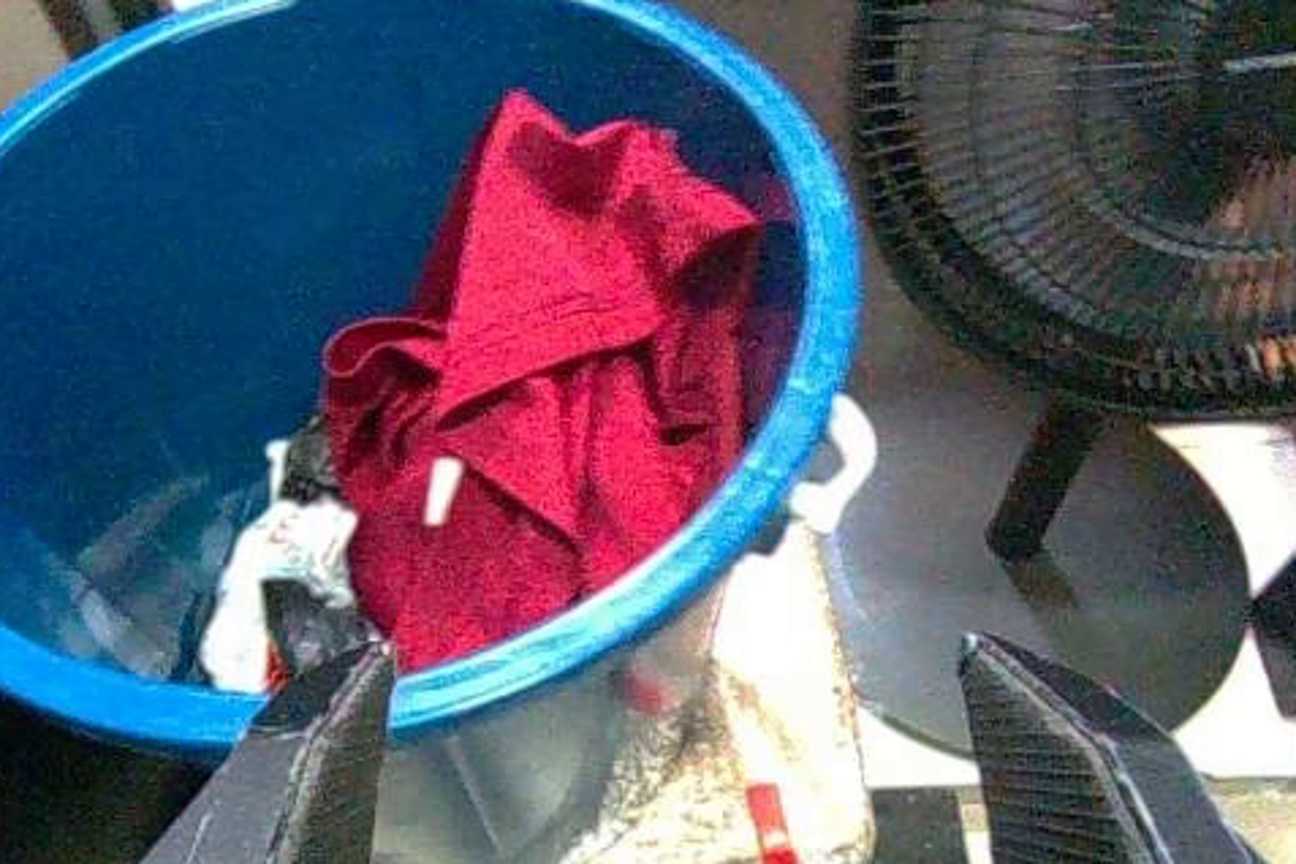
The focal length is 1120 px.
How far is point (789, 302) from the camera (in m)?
0.350
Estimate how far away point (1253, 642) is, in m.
0.812
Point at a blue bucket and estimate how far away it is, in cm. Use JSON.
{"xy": [96, 313], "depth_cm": 44.7}
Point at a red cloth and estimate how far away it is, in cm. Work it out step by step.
Pixel: (561, 360)
Edges: (375, 621), (693, 177)
Span in pixels = √((693 − 375)² + (621 − 177)²) = 546 px
Real span ≈ 19.7 cm
Distance = focal length × real span ÷ span in pixels = 1120 × 19.7 ÷ 546 = 40.4 cm
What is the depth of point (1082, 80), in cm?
44.3
